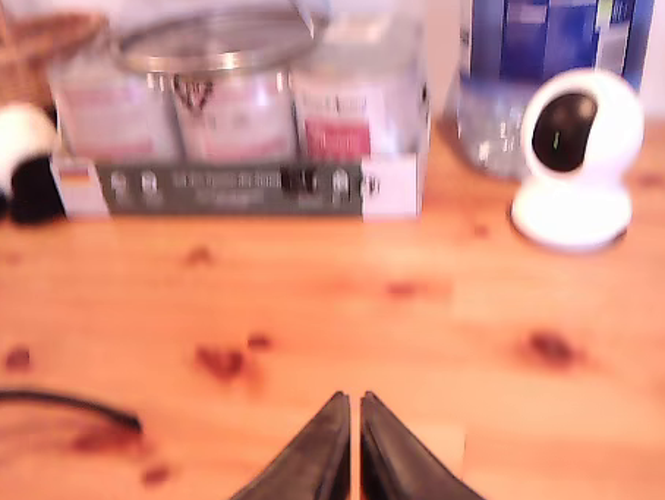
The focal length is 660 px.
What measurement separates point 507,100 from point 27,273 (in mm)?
407

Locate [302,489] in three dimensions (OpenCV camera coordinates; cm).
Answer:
(-0.4, 3.3, 9.0)

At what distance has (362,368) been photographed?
15.23 inches

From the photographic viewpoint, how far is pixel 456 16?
66.8cm

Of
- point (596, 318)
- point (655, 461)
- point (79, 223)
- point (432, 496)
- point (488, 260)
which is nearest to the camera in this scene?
point (432, 496)

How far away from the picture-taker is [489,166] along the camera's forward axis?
23.70 inches

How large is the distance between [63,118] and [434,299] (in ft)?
1.118

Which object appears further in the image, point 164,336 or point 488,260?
point 488,260

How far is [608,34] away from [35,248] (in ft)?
1.576

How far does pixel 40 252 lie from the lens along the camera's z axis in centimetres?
54.4

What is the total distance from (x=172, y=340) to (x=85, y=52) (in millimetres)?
312

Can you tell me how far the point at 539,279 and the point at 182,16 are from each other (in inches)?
19.55

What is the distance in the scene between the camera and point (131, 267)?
1.676 feet

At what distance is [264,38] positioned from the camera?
0.596m

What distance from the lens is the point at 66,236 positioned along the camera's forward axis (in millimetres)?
564

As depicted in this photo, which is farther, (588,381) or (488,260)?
(488,260)

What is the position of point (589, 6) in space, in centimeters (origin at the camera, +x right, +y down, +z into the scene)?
(18.9, -17.8, 49.2)

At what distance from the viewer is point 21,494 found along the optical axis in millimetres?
327

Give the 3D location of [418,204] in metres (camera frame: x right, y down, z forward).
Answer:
(0.069, -0.037, 0.537)

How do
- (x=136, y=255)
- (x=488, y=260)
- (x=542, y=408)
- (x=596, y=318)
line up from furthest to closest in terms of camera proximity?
(x=136, y=255) → (x=488, y=260) → (x=596, y=318) → (x=542, y=408)

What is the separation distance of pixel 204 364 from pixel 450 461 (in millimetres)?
162

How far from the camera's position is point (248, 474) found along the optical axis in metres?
0.326

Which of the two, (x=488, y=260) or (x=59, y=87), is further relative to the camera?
(x=59, y=87)
